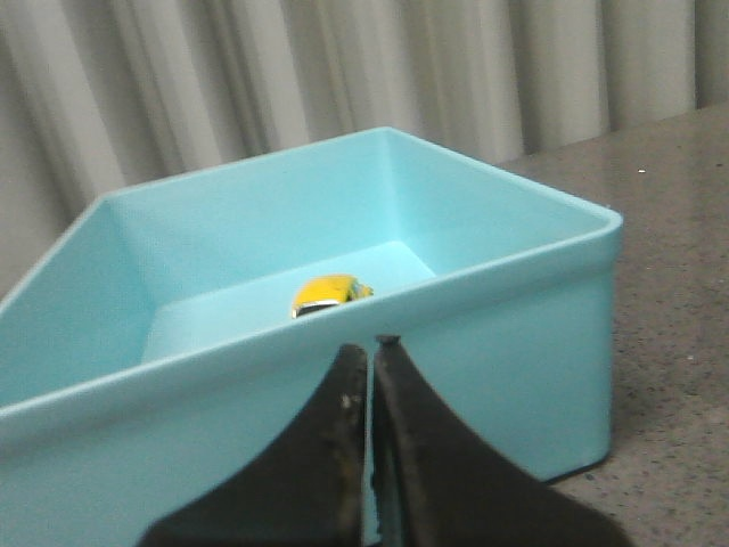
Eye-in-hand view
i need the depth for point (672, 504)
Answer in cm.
It's roughly 20.9 cm from the lens.
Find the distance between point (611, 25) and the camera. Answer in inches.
Roughly 26.9 in.
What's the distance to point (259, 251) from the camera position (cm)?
The depth is 46.8 cm.
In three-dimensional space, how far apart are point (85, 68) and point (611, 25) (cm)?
About 59.0 cm.
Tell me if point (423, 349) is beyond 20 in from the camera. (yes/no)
No.
